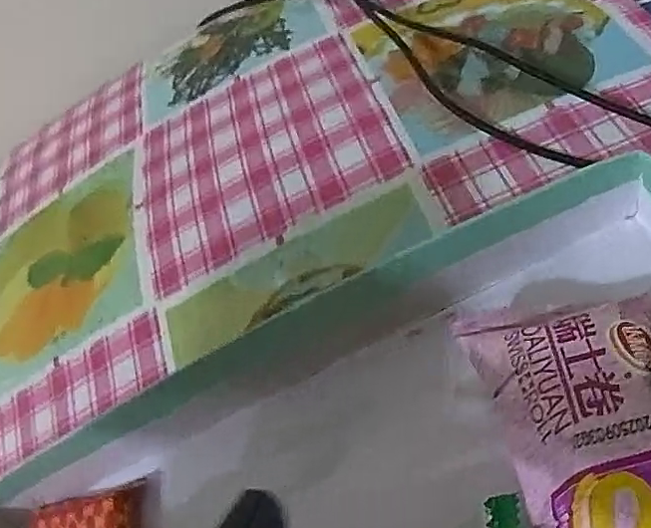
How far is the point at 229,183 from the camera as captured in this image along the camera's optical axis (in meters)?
0.281

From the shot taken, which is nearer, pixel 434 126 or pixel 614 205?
pixel 614 205

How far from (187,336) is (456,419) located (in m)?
0.118

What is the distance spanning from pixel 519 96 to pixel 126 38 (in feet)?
0.921

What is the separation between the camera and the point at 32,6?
358 millimetres

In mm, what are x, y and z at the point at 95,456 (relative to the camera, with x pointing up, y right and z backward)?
(-66, -88, -208)

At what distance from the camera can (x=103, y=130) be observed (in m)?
0.365

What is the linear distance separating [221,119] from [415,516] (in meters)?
0.225

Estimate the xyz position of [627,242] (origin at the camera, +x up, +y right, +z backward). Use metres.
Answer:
(0.009, 0.099, -0.187)

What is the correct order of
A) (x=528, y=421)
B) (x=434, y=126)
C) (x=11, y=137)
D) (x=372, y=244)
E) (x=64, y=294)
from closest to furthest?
(x=528, y=421) < (x=372, y=244) < (x=434, y=126) < (x=64, y=294) < (x=11, y=137)

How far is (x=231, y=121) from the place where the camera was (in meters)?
0.311

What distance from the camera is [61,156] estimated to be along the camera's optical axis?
371 millimetres

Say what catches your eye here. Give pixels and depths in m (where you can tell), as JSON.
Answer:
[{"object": "pink packet", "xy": [605, 473], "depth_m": 0.115}, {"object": "black cable", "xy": [595, 102]}]

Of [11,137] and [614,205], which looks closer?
[614,205]

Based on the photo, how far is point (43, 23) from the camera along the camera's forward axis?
0.368 metres

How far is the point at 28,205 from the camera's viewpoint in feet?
1.174

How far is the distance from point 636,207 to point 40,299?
280 mm

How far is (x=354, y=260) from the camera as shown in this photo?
0.233 meters
